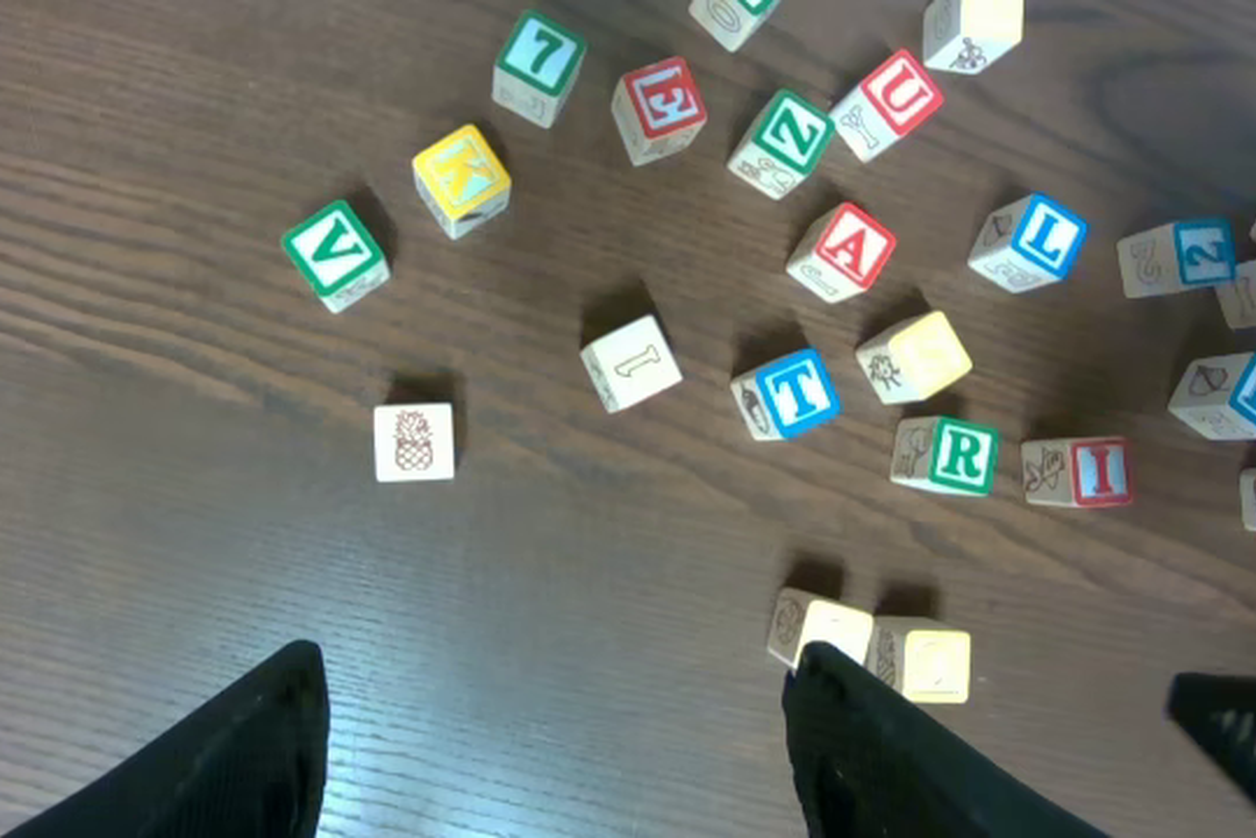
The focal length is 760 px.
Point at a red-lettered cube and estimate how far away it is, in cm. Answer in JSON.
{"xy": [843, 252], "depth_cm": 32.4}
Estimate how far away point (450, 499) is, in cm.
32.9
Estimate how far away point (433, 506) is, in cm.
32.8
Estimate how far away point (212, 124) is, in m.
0.325
